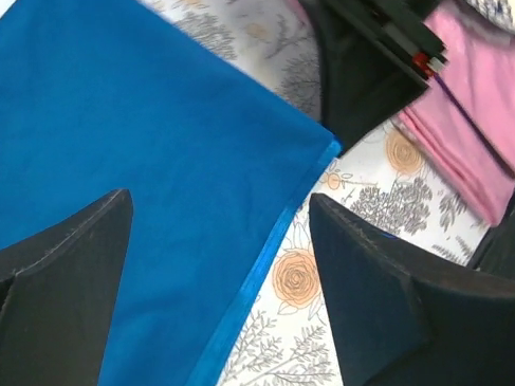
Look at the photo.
In this image, how far are the gripper's fingertips from the cloth @ (84,98)? Tell me briefly.

Around 16.3 centimetres, I'd say.

